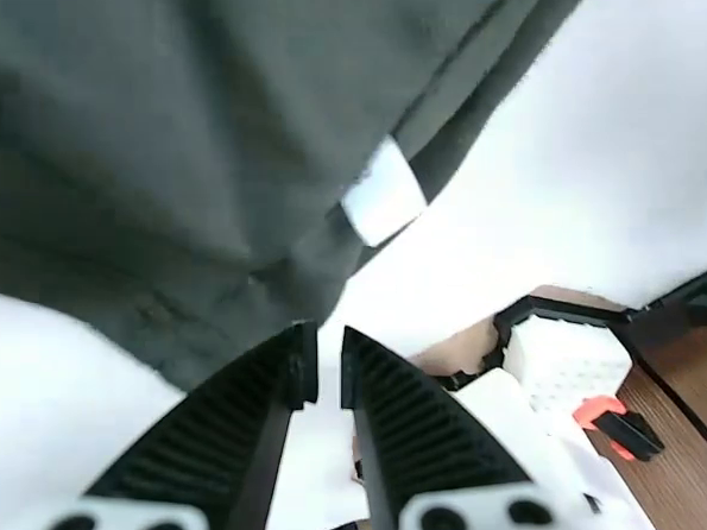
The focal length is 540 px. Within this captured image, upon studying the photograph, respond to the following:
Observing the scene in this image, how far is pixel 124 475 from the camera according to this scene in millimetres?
83

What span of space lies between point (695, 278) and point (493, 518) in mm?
195

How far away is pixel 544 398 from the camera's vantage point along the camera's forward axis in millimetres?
226

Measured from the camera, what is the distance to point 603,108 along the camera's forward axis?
152 mm

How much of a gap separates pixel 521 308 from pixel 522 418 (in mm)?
41

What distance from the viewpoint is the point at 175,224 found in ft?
0.437

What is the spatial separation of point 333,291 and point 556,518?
0.100 metres

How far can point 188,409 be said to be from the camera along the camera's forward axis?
0.099 m

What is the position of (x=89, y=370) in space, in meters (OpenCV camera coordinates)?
(-0.082, 0.033, 0.165)

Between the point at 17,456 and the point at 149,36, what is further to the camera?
the point at 17,456

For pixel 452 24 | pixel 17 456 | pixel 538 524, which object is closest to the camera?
pixel 538 524

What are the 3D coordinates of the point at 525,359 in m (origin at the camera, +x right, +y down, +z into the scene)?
(0.066, 0.036, 0.209)

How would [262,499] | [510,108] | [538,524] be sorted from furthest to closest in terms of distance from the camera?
[510,108]
[262,499]
[538,524]

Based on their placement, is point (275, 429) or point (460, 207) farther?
point (460, 207)

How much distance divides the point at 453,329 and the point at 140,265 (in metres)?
0.115

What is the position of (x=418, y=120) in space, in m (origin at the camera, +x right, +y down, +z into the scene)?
(0.016, -0.036, 0.134)

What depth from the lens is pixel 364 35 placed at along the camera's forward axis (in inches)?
4.62

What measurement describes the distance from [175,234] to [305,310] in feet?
0.159

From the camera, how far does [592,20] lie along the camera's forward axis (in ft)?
0.438

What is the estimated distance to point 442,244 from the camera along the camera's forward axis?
171 millimetres

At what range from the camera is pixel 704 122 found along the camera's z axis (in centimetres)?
16.6

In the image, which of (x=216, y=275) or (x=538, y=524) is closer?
(x=538, y=524)

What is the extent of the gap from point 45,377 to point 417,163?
12.8cm
